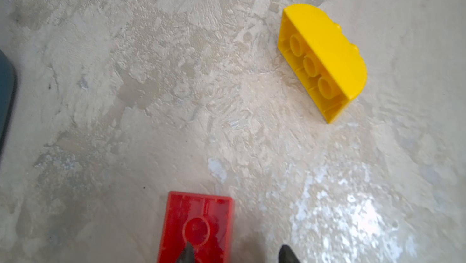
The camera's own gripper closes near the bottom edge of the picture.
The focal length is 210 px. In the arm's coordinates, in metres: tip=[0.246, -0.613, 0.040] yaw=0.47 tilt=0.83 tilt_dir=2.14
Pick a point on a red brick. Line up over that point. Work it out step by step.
Red brick: pixel (201, 212)
Spot straight below the gripper: (239, 248)
Offset right in the picture ≈ -0.016 m
Offset up in the picture ≈ 0.016 m
Picture right, in the arm's axes = (cos(yaw), sin(yaw)) = (cos(0.47), sin(0.47)) = (0.892, 0.453)
Picture up, in the arm's axes = (-sin(yaw), cos(yaw)) = (-0.453, 0.892)
Move = offset right × picture right + offset up × picture up = -0.016 × (0.892, 0.453) + 0.016 × (-0.453, 0.892) = (-0.022, 0.007) m
Target = tip + move = (0.246, -0.613) + (-0.022, 0.007) = (0.224, -0.606) m
Length of the move = √((-0.022)² + 0.007²) = 0.023 m
Lined up before moving (within 0.02 m)? 0.023 ≥ 0.02, so no
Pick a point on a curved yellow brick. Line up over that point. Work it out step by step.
Curved yellow brick: pixel (324, 62)
Spot straight below the gripper: (239, 248)
Offset right in the picture ≈ 0.047 m
Offset up in the picture ≈ 0.085 m
Picture right, in the arm's axes = (cos(yaw), sin(yaw)) = (cos(0.47), sin(0.47)) = (0.892, 0.453)
Picture up, in the arm's axes = (-sin(yaw), cos(yaw)) = (-0.453, 0.892)
Move = offset right × picture right + offset up × picture up = 0.047 × (0.892, 0.453) + 0.085 × (-0.453, 0.892) = (0.003, 0.097) m
Target = tip + move = (0.246, -0.613) + (0.003, 0.097) = (0.249, -0.516) m
Length of the move = √(0.003² + 0.097²) = 0.097 m
Lined up before moving (within 0.02 m)? 0.097 ≥ 0.02, so no
